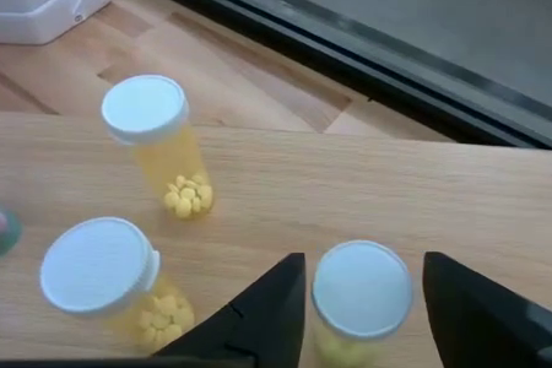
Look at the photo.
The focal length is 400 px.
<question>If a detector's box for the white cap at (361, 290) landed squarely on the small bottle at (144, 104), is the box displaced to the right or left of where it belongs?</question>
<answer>Left</answer>
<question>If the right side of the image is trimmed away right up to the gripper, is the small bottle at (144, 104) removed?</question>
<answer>No</answer>
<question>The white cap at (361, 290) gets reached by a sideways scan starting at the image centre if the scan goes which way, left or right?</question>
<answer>Right</answer>
